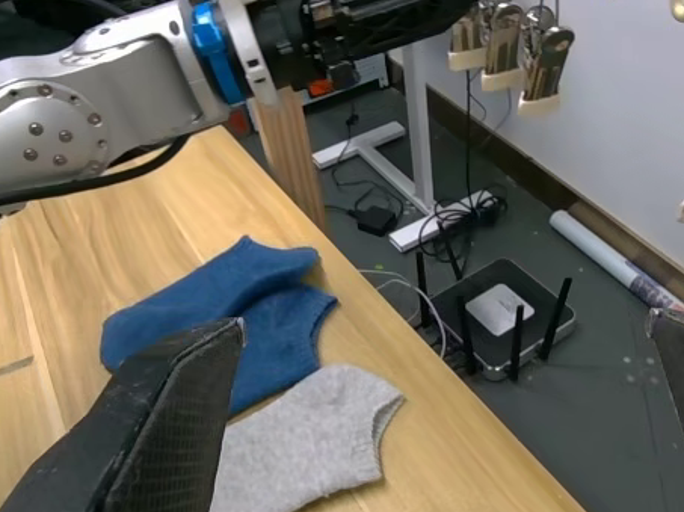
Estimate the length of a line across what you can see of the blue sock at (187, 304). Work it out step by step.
Physical size ~ 16.5 cm
Edge pixels: (101, 353), (289, 249)
Apparent size = sqrt((289 - 101)**2 + (353 - 249)**2) = 215 px
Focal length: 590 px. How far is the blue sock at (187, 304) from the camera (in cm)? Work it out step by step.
Distance = focal length * physical size / apparent size = 590 * 16.5 / 215 = 45.3 cm
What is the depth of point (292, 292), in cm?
47.3
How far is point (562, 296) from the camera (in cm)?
104.8
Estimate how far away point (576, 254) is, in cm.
137.3
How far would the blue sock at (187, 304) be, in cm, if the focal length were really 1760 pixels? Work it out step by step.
Distance = focal length * physical size / apparent size = 1760 * 16.5 / 215 = 135.1 cm
